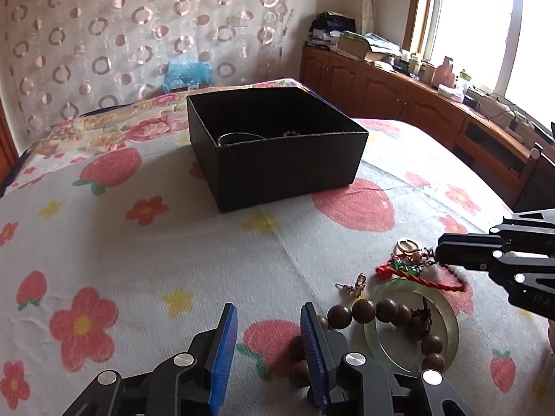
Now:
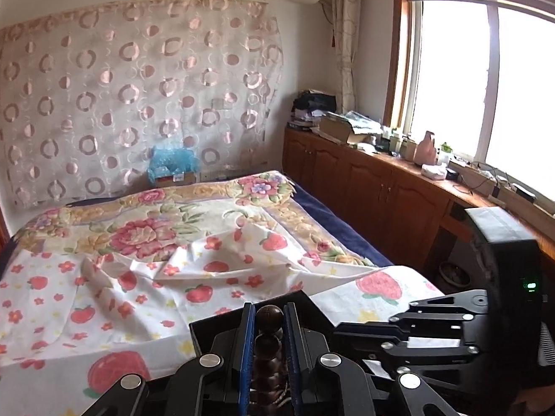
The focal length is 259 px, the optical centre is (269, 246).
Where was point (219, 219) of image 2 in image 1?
hidden
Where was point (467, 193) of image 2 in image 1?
[484, 119]
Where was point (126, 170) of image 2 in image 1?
[140, 86]
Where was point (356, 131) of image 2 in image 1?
[374, 49]
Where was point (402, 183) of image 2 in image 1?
[419, 99]
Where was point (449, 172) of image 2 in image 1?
[466, 97]
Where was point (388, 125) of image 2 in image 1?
[407, 49]
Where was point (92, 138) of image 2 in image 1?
[105, 58]
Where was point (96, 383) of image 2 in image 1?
[88, 174]
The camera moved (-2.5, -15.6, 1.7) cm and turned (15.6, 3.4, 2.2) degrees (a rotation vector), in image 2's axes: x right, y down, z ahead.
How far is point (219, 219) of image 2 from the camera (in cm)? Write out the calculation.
Match in image 1: hidden, so can't triangulate
Estimated depth ≈ 107.9 cm
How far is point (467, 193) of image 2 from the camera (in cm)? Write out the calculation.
Match in image 1: (484, 119)
Lens distortion: too large to triangulate
Estimated depth ≈ 105.5 cm
